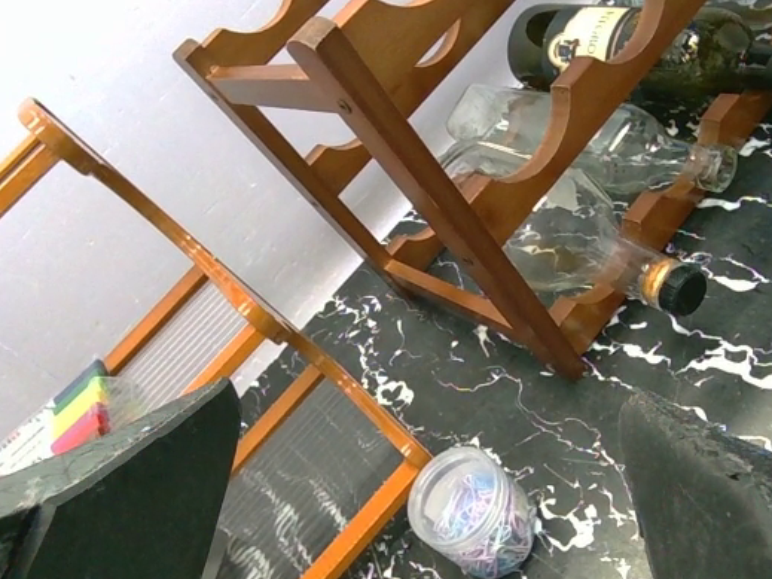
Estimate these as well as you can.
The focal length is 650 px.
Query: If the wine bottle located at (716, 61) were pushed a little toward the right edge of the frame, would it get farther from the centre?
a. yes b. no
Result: a. yes
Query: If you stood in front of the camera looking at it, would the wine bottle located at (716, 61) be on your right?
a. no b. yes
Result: a. no
